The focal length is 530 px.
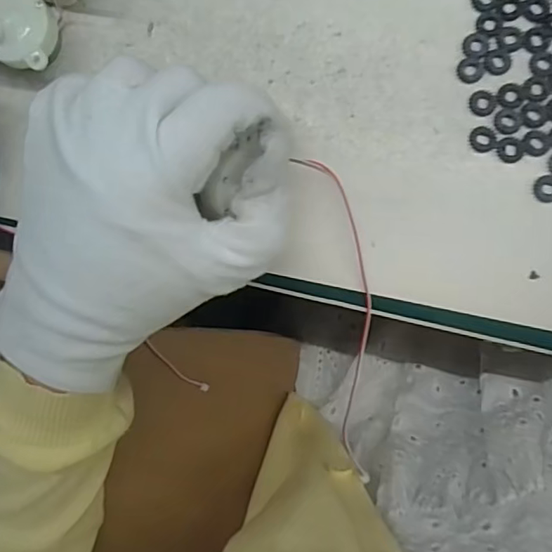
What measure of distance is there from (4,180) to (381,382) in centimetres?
25.0

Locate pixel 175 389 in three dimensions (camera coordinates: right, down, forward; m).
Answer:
(-0.062, 0.067, 0.328)

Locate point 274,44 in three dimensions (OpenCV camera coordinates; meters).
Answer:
(0.000, -0.101, 0.221)

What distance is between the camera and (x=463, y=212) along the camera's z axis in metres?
0.22

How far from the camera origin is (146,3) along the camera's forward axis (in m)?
0.22

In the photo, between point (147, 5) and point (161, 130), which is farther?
point (147, 5)

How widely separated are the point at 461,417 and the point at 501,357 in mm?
41

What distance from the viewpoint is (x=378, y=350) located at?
1.173 ft

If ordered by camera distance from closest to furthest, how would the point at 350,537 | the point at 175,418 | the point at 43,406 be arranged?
the point at 43,406 → the point at 350,537 → the point at 175,418

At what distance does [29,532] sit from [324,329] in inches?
8.33

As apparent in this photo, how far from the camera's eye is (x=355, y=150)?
221 mm

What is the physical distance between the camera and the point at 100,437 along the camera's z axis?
23.7 centimetres

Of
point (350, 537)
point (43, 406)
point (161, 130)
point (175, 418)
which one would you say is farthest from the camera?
point (175, 418)

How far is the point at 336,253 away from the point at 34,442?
0.472 feet

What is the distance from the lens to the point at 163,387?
1.059 ft

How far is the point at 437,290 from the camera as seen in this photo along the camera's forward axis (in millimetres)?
226

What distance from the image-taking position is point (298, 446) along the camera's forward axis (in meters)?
0.33

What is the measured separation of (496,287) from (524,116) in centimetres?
7.0

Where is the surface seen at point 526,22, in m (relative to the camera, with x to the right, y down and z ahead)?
(0.101, -0.104, 0.214)

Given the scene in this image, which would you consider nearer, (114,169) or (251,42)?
(114,169)

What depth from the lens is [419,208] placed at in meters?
0.22

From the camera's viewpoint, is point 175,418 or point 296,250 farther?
point 175,418

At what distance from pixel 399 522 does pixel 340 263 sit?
116 millimetres
